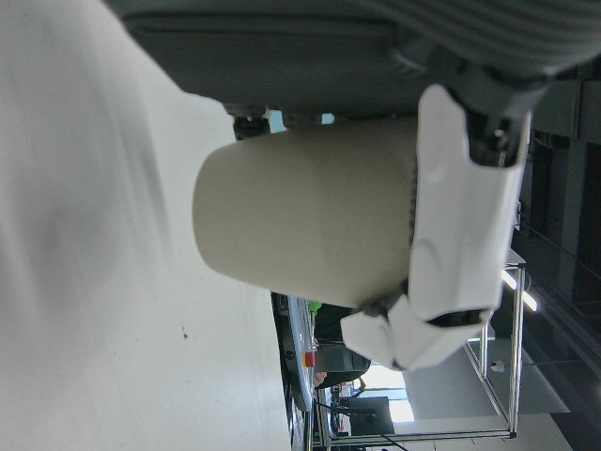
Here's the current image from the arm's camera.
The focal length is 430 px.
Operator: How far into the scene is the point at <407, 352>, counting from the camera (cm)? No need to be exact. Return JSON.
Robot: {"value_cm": 11}
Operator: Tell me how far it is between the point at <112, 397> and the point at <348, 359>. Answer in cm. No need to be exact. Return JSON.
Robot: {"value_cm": 102}
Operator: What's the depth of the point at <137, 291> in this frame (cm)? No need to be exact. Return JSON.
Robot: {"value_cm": 23}
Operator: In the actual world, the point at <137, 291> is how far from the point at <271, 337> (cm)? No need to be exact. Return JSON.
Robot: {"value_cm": 40}
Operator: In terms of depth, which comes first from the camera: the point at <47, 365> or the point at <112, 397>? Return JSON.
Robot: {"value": "point at <47, 365>"}
